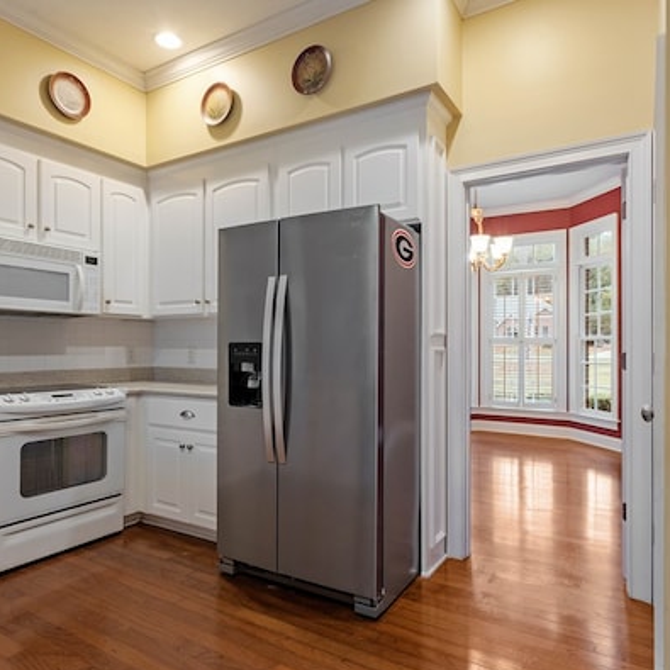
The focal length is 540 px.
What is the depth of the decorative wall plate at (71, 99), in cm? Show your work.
Endpoints: (68, 72), (68, 120)
True span ~ 29.8 cm
Apparent span = 120 - 72 = 48 px
Depth = focal length * true span / apparent span = 540 * 29.8 / 48 = 335.2 cm
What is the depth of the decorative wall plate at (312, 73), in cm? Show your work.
Endpoints: (312, 44), (312, 95)
True span ~ 28.6 cm
Apparent span = 95 - 44 = 51 px
Depth = focal length * true span / apparent span = 540 * 28.6 / 51 = 302.8 cm
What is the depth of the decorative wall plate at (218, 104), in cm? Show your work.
Endpoints: (218, 82), (218, 126)
True span ~ 28.3 cm
Apparent span = 126 - 82 = 44 px
Depth = focal length * true span / apparent span = 540 * 28.3 / 44 = 347.3 cm
